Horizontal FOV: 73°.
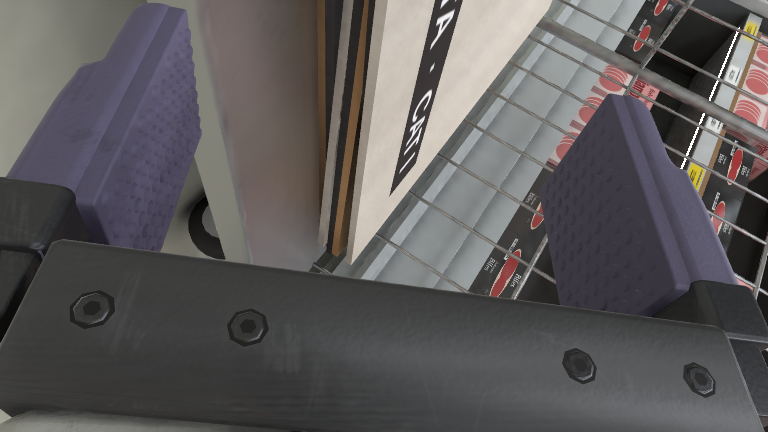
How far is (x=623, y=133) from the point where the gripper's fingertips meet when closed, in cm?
5.3

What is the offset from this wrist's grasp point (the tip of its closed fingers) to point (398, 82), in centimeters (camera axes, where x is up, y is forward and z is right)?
(7.7, 26.8, 0.9)

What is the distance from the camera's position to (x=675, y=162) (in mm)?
1369

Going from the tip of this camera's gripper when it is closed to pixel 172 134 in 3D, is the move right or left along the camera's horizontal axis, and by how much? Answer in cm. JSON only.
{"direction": "left", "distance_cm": 4.6}

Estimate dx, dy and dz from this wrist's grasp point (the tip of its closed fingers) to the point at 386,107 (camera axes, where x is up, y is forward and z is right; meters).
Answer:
(0.060, 0.276, 0.000)

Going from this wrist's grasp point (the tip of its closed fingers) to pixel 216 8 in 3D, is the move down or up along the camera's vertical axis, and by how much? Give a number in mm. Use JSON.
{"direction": "up", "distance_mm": 80}

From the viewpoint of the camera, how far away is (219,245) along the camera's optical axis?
2.121 feet

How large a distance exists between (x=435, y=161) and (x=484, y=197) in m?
0.12

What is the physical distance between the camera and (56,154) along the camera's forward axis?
0.08 meters

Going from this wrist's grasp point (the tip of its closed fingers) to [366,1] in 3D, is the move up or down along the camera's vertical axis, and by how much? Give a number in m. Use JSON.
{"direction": "up", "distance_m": 0.110}

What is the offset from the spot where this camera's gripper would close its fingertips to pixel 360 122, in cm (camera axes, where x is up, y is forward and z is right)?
(5.1, 29.1, -2.1)

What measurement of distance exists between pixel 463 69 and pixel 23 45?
404 mm

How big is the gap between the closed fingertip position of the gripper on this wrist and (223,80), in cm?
20.2

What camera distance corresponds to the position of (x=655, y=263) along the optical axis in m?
0.10

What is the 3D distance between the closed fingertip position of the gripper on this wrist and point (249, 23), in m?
0.20

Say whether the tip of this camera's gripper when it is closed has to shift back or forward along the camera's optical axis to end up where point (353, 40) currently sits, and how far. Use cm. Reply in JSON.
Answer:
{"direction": "forward", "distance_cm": 22.6}

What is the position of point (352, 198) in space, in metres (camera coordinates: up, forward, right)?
(0.018, 0.530, -0.032)

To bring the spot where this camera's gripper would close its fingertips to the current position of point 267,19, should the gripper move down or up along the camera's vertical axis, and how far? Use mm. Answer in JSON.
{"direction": "up", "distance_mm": 90}

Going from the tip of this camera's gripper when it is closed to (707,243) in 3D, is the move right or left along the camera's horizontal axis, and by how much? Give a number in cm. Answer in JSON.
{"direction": "right", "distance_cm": 5.8}

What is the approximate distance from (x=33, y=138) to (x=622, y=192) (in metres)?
0.11
